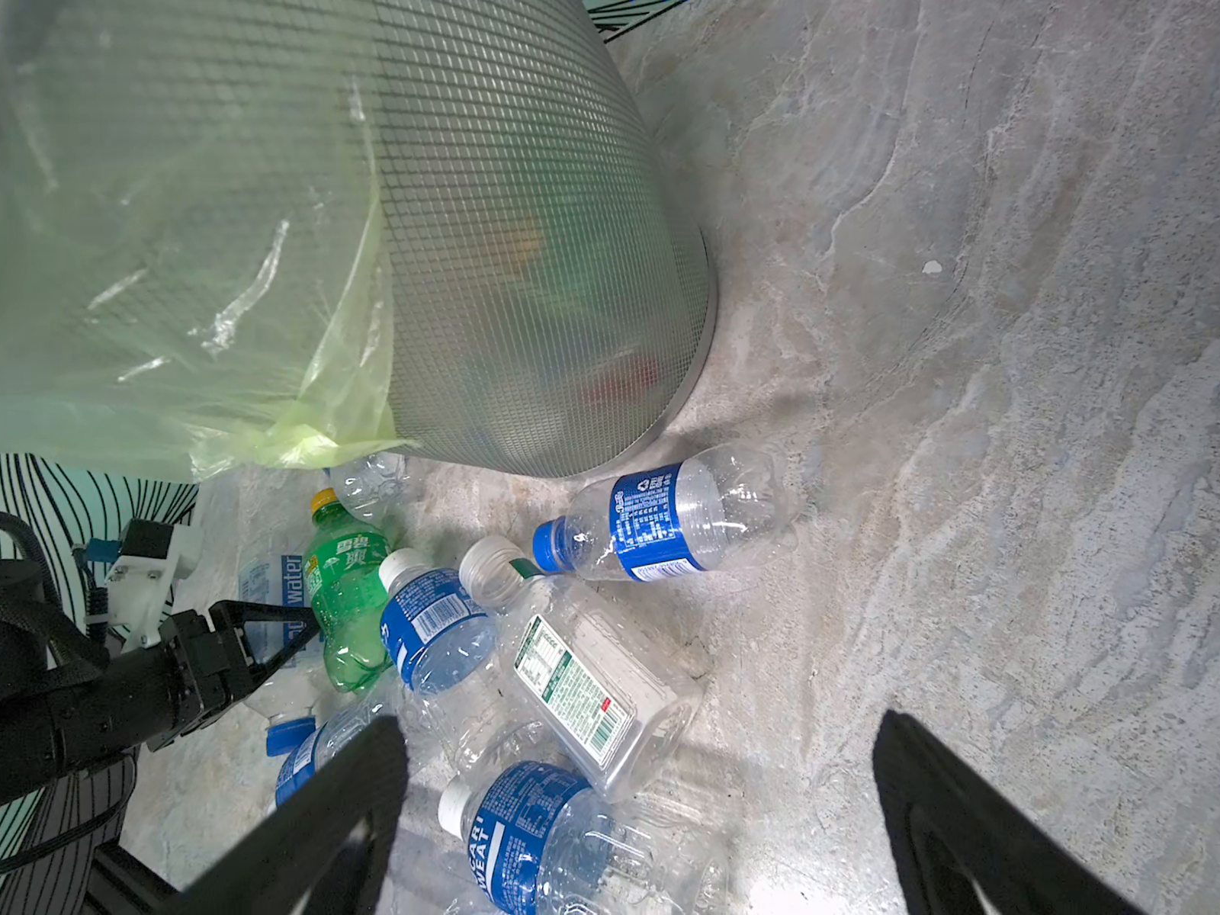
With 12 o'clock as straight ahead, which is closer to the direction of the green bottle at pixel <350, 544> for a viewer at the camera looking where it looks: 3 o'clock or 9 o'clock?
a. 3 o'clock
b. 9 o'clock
b. 9 o'clock
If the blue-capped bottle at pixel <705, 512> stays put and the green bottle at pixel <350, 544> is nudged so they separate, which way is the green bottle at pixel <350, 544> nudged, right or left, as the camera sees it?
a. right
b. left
b. left
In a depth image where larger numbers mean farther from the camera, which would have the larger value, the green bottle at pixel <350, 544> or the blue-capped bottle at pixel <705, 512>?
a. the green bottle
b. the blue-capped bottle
a. the green bottle
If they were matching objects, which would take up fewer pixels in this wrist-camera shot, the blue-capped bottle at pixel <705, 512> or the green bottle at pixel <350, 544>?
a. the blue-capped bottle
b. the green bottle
b. the green bottle
